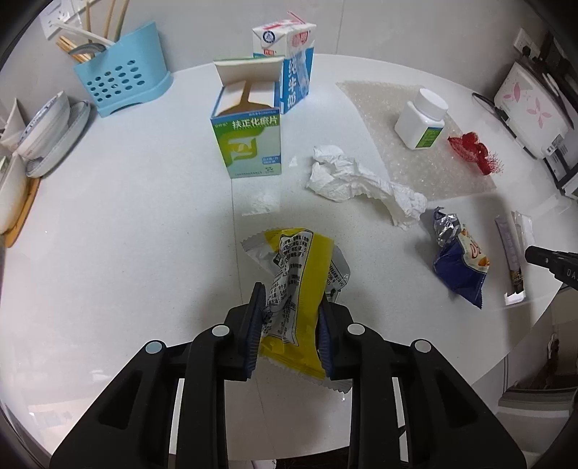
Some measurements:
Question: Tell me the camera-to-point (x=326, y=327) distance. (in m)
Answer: 0.082 m.

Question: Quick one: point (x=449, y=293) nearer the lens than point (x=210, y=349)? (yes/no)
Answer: No.

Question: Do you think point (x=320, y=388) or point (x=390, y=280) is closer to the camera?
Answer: Point (x=320, y=388).

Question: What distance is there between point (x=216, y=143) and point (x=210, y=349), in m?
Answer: 0.214 m.

